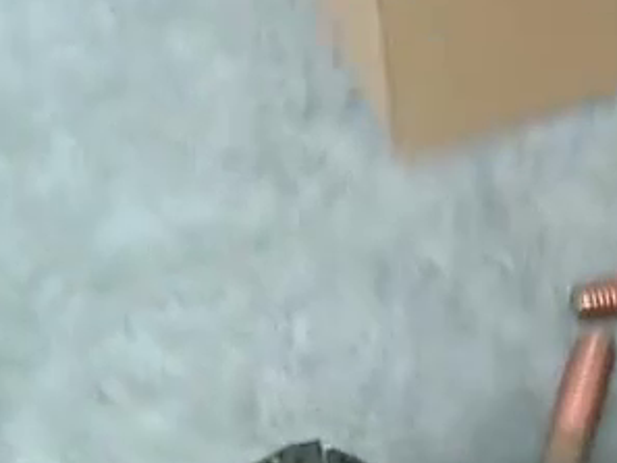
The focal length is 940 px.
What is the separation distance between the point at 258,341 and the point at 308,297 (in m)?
0.017

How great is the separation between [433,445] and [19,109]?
16.0 cm

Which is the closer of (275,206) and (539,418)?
(539,418)

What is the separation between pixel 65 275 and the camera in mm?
248

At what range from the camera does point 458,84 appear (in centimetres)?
22.9

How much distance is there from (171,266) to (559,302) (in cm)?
9.9

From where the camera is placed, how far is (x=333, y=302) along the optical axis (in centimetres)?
23.1

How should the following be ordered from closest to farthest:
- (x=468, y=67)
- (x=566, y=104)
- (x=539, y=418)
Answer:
(x=539, y=418), (x=468, y=67), (x=566, y=104)

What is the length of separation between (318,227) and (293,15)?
0.262ft

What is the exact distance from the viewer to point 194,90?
28.1 cm

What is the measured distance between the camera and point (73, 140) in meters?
0.276

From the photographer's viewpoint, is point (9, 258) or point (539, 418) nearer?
point (539, 418)

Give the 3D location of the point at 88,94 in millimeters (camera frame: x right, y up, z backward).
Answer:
(-64, 40, -285)

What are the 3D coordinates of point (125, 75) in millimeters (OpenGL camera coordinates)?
(-54, 46, -288)

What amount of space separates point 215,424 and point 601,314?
3.70 inches

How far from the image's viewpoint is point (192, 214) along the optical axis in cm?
25.4

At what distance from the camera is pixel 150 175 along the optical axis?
0.866ft

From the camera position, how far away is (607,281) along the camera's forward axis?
0.215 metres

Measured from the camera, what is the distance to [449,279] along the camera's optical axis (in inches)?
9.07

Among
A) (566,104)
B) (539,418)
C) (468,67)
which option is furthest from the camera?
(566,104)

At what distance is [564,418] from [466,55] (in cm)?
8.8

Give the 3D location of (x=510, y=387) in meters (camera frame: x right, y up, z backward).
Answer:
(0.046, -0.036, -0.211)
